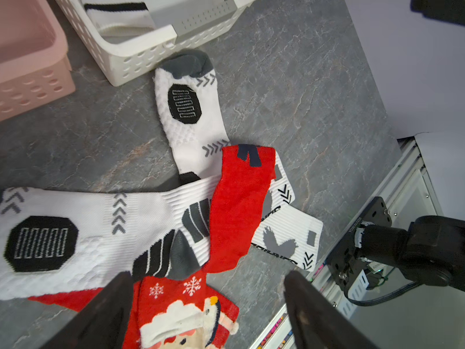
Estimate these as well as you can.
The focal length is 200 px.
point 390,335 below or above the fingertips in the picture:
below
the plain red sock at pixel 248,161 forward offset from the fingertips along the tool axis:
0.169 m
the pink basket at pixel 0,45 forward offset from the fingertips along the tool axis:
0.158 m
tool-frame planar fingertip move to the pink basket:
0.198 m to the left and 0.105 m up
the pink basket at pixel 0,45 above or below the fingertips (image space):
above
